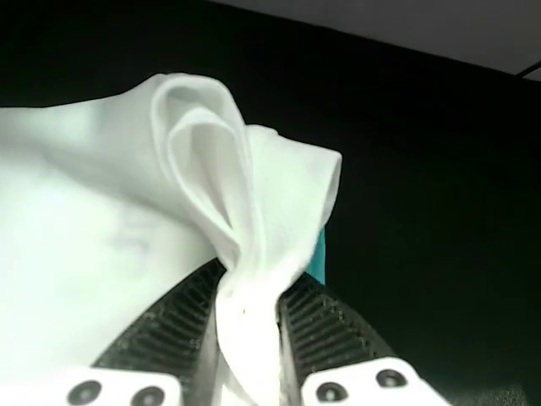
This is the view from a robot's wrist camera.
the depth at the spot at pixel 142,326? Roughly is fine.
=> 9 centimeters
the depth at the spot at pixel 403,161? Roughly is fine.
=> 29 centimeters
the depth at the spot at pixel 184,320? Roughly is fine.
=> 10 centimeters
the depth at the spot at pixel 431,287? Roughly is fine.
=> 27 centimeters
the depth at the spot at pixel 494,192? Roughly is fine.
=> 31 centimeters
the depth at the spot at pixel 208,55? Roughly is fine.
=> 26 centimeters
